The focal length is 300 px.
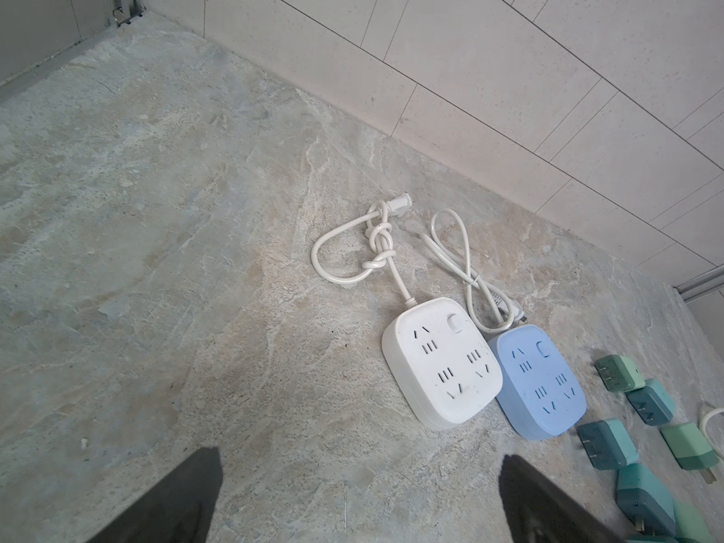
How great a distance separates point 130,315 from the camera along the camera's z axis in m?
0.205

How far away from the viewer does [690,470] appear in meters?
0.360

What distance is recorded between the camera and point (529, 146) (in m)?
0.539

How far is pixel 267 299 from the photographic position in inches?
9.98

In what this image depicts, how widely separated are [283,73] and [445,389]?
1.599 ft

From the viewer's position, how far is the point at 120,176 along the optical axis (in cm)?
25.9

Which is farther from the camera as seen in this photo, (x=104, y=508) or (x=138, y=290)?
(x=138, y=290)

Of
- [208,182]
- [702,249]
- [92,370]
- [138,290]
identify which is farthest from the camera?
[702,249]

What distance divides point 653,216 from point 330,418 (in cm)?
75.1

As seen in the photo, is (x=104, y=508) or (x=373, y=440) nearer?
(x=104, y=508)

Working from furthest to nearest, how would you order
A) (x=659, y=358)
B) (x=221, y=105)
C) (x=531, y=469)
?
(x=659, y=358), (x=221, y=105), (x=531, y=469)

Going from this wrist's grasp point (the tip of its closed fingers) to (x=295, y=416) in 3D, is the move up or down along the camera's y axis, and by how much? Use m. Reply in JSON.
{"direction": "down", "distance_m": 0.042}

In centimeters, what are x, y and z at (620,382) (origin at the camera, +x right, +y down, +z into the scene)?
(32.6, 13.1, 37.6)

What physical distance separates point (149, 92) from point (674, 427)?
719 mm

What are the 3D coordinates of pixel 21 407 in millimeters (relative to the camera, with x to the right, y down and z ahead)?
(-184, 68, 159)

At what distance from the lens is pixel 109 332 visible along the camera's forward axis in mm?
194

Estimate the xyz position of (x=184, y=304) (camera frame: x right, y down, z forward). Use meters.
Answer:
(-0.132, 0.024, 0.224)

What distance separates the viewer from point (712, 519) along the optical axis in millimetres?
344

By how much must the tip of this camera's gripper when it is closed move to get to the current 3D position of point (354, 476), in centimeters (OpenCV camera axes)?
(-0.4, 8.0, 11.7)

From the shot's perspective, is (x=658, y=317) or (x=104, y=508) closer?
(x=104, y=508)

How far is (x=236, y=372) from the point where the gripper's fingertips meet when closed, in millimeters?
151

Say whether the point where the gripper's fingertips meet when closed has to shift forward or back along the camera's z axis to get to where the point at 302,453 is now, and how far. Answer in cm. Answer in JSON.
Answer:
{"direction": "forward", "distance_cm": 11.1}

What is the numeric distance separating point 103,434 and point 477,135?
23.03 inches

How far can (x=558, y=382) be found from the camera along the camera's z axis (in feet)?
1.010

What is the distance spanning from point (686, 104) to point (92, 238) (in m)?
0.763

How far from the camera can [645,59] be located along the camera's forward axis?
441 millimetres

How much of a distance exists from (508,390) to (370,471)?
153 mm
